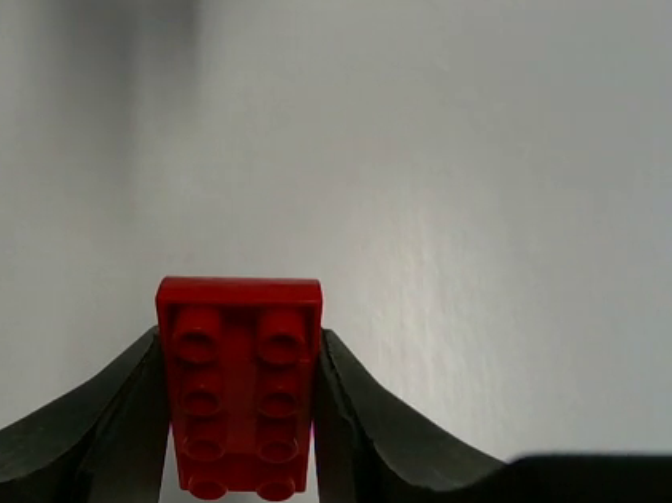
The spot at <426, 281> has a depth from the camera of 0.35 m.
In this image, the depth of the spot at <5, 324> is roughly 0.34 m.
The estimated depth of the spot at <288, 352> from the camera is 0.12 m.
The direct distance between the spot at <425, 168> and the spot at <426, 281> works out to 0.07 m.
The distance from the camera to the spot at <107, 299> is 0.34 m.
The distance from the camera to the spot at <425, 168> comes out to 0.37 m.
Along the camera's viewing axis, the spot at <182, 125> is 0.37 m out.
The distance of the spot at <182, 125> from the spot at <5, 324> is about 0.16 m.
